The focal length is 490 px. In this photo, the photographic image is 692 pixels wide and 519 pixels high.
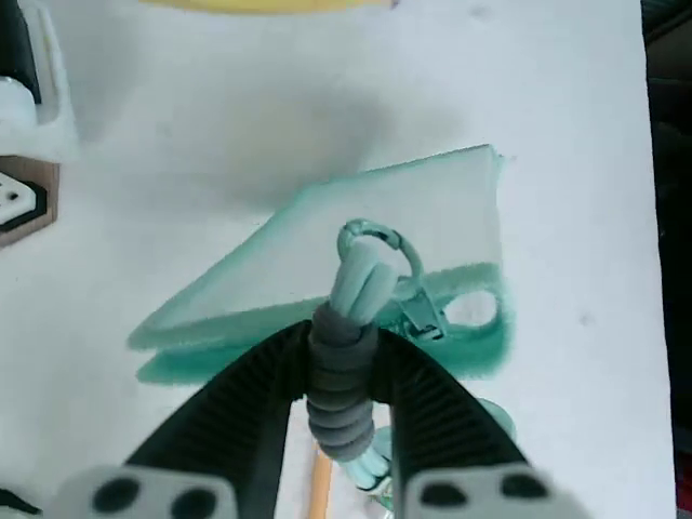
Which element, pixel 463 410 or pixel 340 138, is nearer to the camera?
pixel 463 410

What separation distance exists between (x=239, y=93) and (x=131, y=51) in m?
0.063

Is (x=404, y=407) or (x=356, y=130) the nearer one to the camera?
(x=404, y=407)

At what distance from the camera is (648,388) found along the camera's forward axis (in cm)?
44.0

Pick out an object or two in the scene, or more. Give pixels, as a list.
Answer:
- pouch (416, 210)
- grey ribbed pull strap (348, 323)

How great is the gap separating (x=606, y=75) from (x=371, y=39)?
0.752 ft

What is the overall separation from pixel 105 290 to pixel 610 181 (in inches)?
15.95

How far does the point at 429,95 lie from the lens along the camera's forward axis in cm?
36.3

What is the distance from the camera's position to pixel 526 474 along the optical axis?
7.9 cm

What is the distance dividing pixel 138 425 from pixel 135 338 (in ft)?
0.158

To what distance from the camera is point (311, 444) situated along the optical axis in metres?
0.317

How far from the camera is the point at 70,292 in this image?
0.865 ft

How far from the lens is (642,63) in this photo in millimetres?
453

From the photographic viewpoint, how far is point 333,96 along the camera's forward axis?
33.2 cm

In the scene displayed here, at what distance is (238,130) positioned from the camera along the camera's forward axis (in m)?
0.305

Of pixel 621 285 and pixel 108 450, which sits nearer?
pixel 108 450

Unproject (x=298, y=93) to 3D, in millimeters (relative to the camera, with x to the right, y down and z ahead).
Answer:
(-39, -110, 322)

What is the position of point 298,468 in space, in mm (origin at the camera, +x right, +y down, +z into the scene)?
(-37, 134, 313)
